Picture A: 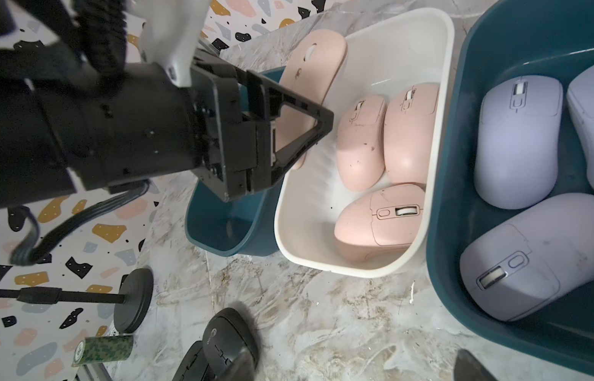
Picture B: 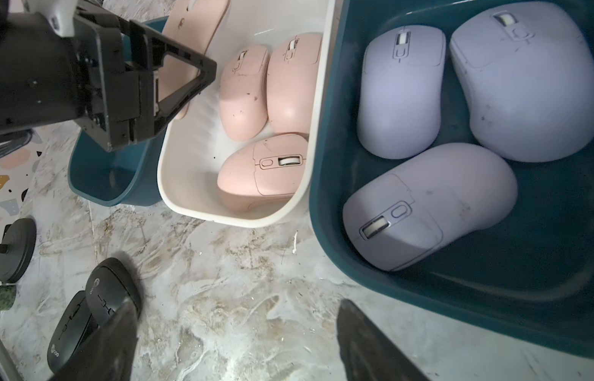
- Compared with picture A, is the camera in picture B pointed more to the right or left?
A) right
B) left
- A)
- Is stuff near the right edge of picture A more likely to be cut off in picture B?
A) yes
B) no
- B)
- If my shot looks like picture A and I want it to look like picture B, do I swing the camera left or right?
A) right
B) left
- A)
